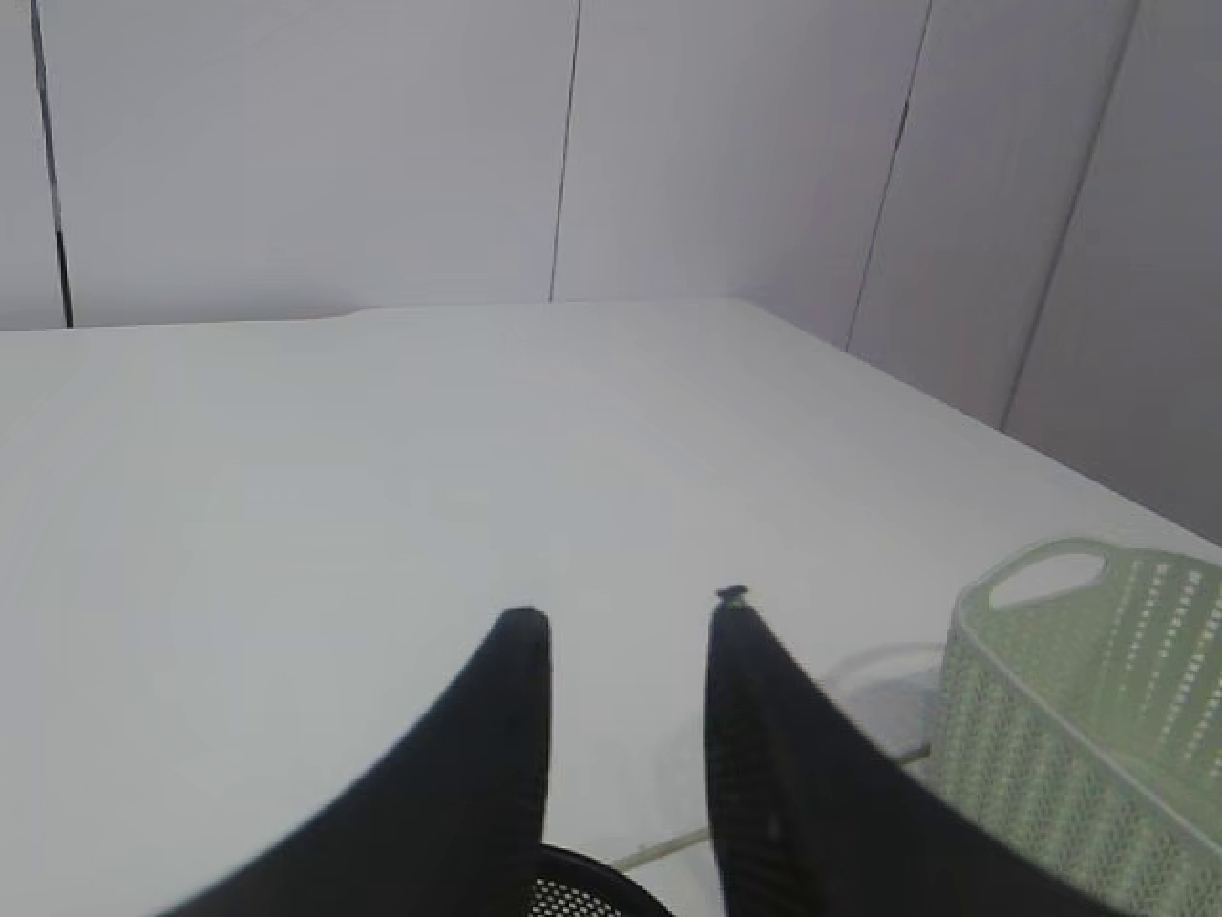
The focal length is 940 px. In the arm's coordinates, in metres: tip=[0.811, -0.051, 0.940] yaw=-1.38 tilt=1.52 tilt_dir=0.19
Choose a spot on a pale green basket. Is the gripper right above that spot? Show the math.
Pale green basket: pixel (1070, 726)
Spot straight below the gripper: below the picture
Offset right in the picture ≈ 0.146 m
Offset up in the picture ≈ 0.121 m
Picture right, in the arm's axes = (cos(yaw), sin(yaw)) = (cos(-1.38), sin(-1.38)) = (0.190, -0.982)
Picture up, in the arm's axes = (-sin(yaw), cos(yaw)) = (0.982, 0.190)
Move = offset right × picture right + offset up × picture up = 0.146 × (0.190, -0.982) + 0.121 × (0.982, 0.190) = (0.147, -0.120) m
Target = tip + move = (0.811, -0.051) + (0.147, -0.120) = (0.958, -0.171) m
Length of the move = √(0.147² + (-0.120)²) = 0.190 m
Lined up (within 0.02 m)? 0.190 ≥ 0.02, so no
